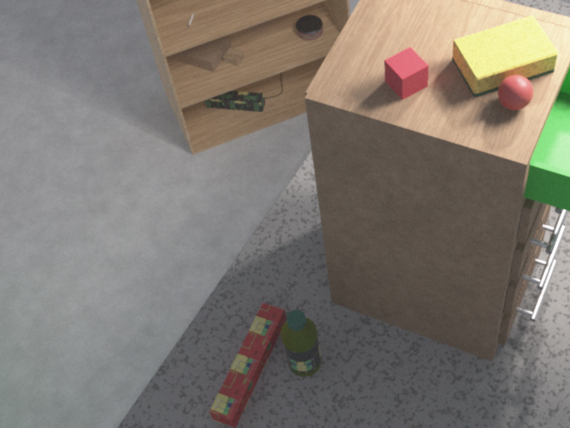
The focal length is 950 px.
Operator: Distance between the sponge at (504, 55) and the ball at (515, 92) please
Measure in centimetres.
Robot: ~6 cm.
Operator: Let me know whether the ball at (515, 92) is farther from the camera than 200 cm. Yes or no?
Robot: No.
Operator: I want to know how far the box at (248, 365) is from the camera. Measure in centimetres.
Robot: ~159 cm.
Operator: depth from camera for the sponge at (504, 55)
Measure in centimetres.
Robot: ~119 cm.
